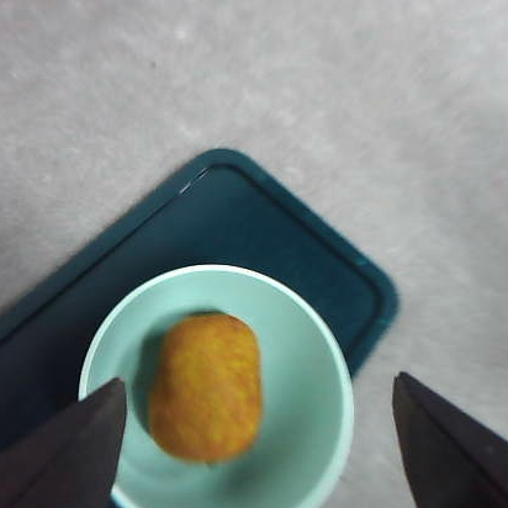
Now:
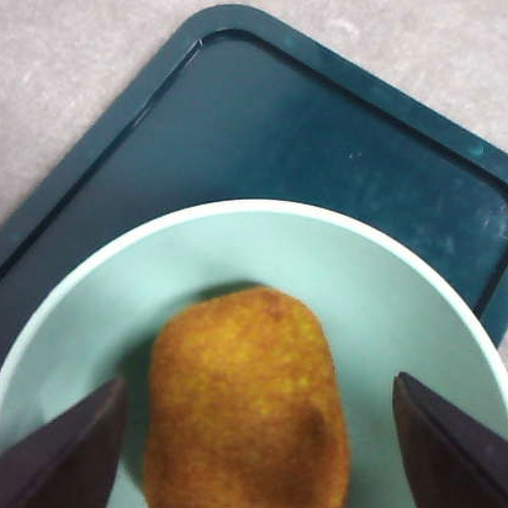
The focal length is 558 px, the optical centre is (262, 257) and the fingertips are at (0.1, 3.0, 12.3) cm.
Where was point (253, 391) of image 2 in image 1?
[218, 363]
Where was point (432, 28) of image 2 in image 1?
[348, 183]
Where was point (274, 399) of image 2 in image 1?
[228, 369]
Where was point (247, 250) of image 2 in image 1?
[220, 293]
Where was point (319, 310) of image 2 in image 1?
[257, 329]
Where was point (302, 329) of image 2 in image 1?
[248, 339]
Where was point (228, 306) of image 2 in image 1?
[210, 320]
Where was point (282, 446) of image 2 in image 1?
[229, 393]
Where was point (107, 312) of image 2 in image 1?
[144, 315]
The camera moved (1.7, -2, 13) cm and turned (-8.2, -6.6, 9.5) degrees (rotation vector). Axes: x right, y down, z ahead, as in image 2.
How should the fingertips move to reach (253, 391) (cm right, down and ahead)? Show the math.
In image 1: (218, 363)
Lens distortion: small
Corrected for the turn = (218, 363) rotated by (8.2, 6.6, -9.5) degrees = (294, 283)
Shift in y = 283 - 391 = -108 px
Pixels from centre = 283 - 257 = 26 px
Depth = (focal length * move down - pixels from centre * move ahead) / shift = (558 * (-2) - 26 * 13) / (-108) = (-1116 - 338) / (-108) = -1454 / (-108) = 13.5 cm
Right of the camera = (x - centre x) * depth / focal length = (253 - 262) * 13.5 / 558 = -0.2 cm
Down from the camera = (y - centre y) * depth / focal length = (391 - 257) * 13.5 / 558 = 3.2 cm
From the fingertips = (right, down, depth) - fingertips = (-0.2, 3.2, 13.5) - (0.1, 3.0, 12.3) = (-0.3, 0.2, 1.2) cm
Would closing now pinch that exact spot? maybe
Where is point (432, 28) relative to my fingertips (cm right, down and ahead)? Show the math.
In image 1: (348, 183)
Lens distortion: small
Corrected for the turn = (348, 183) rotated by (8.2, 6.6, -9.5) degrees = (398, 77)
Shift in y = 77 - 28 = 49 px
Pixels from centre = 77 - 257 = -180 px
Depth = (focal length * move down - pixels from centre * move ahead) / shift = (558 * (-2) - (-180) * 13) / 49 = (-1116 - (-2340)) / 49 = 1224 / 49 = 25.0 cm
Right of the camera = (x - centre x) * depth / focal length = (432 - 262) * 25.0 / 558 = 7.6 cm
Down from the camera = (y - centre y) * depth / focal length = (28 - 257) * 25.0 / 558 = -10.3 cm
From the fingertips = (right, down, depth) - fingertips = (7.6, -10.3, 25.0) - (0.1, 3.0, 12.3) = (7.5, -13.3, 12.7) cm
Would closing now pinch that exact spot? no
